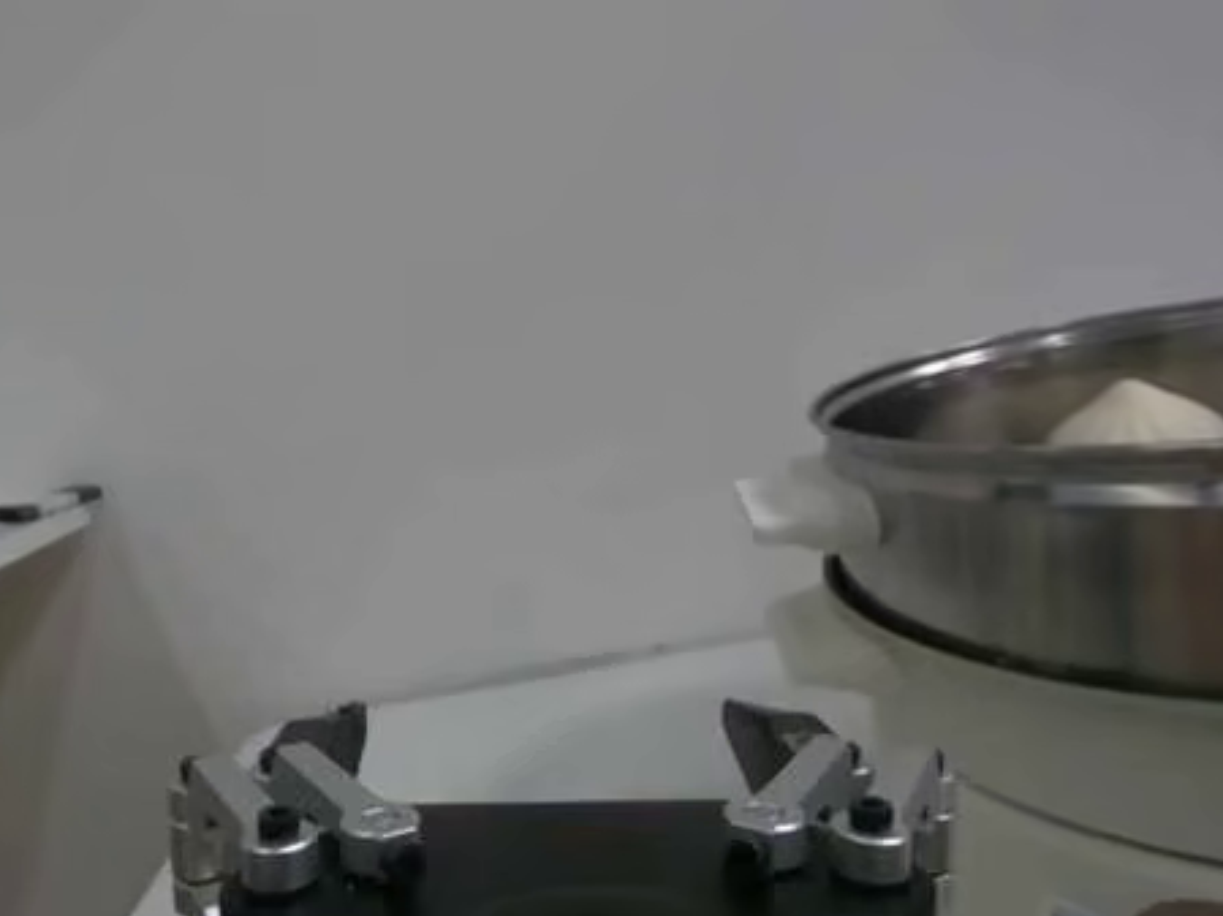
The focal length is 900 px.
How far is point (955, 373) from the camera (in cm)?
45.1
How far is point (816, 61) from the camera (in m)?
0.607
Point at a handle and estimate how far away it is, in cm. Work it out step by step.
Position in the image: (808, 509)
Endpoints: (748, 524), (864, 495)
Apparent span = √((864 - 748)² + (524 - 495)²) = 120 px
Physical span ≈ 4.3 cm
Distance = focal length × physical span / apparent span = 900 × 4.3 / 120 = 32.2 cm
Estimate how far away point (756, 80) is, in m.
0.613
